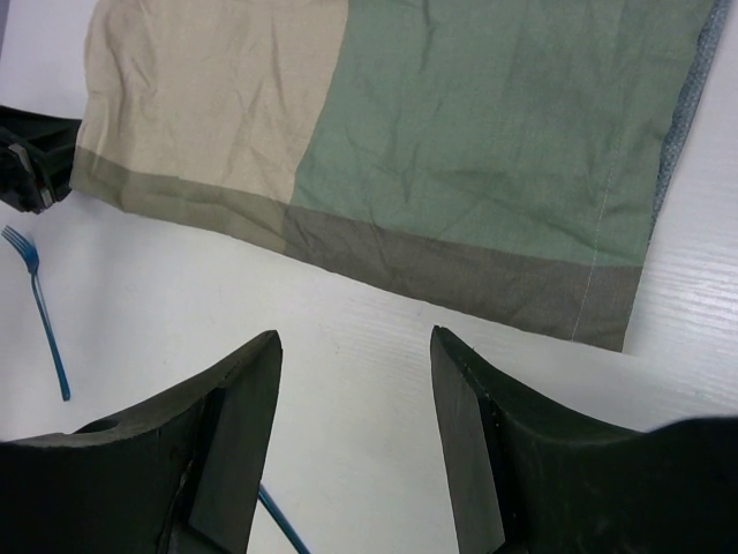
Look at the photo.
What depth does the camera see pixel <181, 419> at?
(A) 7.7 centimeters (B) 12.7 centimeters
(A)
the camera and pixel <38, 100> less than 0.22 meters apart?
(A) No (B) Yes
(A)
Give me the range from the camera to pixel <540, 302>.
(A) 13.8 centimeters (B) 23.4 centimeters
(B)
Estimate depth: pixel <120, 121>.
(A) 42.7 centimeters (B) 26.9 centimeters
(A)
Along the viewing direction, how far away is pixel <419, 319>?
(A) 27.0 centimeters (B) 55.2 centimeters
(A)
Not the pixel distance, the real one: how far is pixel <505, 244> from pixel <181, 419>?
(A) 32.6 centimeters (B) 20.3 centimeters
(B)
